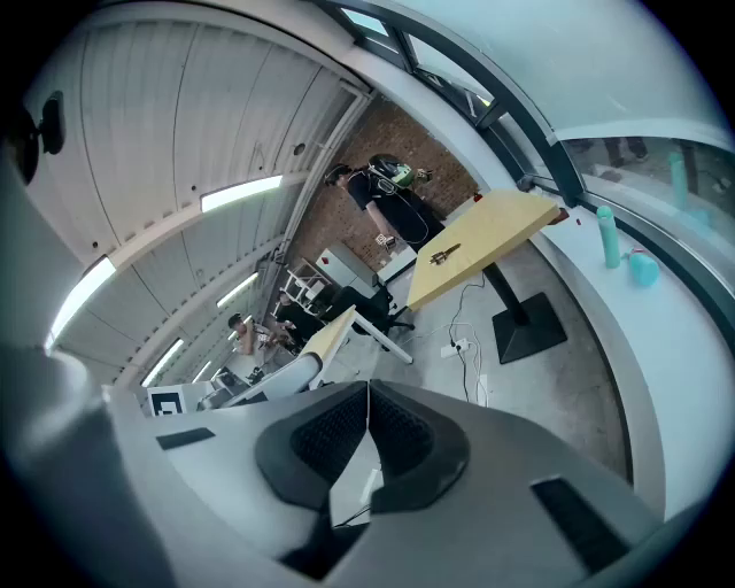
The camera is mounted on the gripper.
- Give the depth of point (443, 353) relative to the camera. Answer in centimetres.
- 129.3 cm.
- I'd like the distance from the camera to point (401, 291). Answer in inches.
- 119.9 in.
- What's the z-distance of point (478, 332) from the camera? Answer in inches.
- 45.9 in.
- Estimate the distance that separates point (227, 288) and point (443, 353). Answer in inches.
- 185.3 in.
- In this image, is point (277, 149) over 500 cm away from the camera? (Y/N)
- N.
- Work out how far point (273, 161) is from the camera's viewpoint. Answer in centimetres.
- 206.5 cm.
